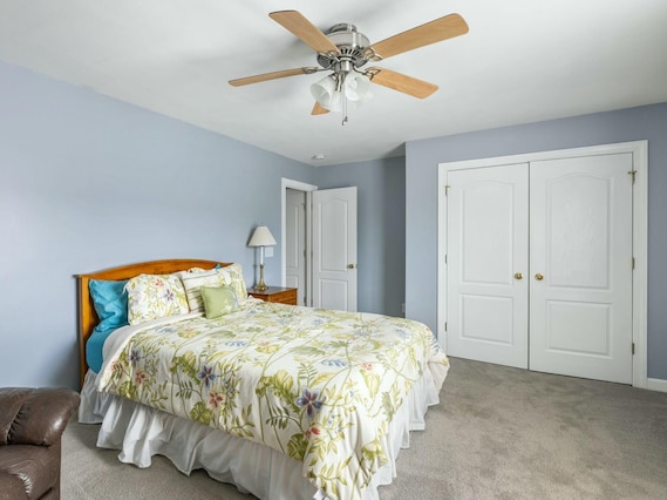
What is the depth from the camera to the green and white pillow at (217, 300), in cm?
277.3
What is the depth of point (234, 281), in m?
3.33
